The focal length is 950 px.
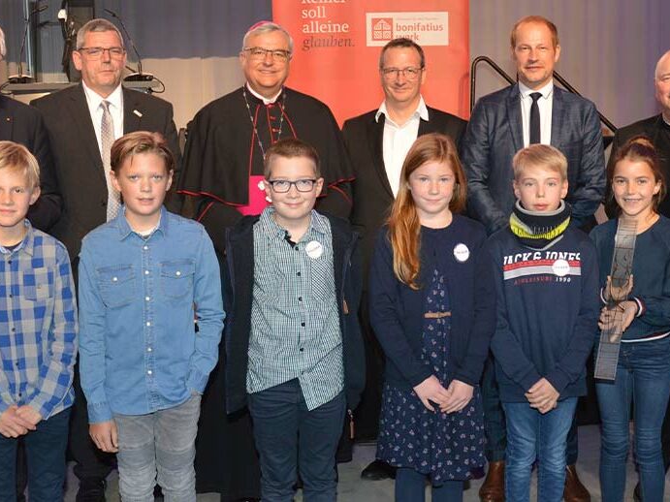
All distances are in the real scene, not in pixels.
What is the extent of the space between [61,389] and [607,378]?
1.69m

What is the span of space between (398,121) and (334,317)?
1181 millimetres

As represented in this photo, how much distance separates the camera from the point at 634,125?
3.72 m

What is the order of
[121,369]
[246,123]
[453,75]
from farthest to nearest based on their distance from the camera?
[453,75] > [246,123] > [121,369]

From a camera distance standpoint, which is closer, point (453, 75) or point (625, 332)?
point (625, 332)

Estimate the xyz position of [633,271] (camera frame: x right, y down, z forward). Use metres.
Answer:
(0.96, 0.07, 3.04)

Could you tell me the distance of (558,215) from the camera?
9.59 ft

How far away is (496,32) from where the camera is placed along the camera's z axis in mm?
8937

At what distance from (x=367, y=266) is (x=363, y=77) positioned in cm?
236

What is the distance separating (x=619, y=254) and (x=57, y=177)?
2001mm

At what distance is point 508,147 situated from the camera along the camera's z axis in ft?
11.8

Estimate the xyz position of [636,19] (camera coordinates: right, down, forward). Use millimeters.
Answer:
(2892, -2218, 9085)

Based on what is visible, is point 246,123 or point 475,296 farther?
point 246,123

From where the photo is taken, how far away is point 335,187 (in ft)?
11.9

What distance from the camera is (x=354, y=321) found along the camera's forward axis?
2.98 m

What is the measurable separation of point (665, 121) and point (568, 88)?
8.42 ft

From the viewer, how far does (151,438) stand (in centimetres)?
288

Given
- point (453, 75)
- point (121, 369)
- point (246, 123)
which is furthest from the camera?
point (453, 75)

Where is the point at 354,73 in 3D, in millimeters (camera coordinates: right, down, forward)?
(121, -1108, 5910)

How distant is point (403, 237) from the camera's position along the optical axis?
9.54 feet

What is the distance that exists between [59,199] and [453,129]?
62.0 inches

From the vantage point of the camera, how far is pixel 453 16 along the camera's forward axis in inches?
232

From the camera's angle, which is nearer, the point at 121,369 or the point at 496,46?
the point at 121,369
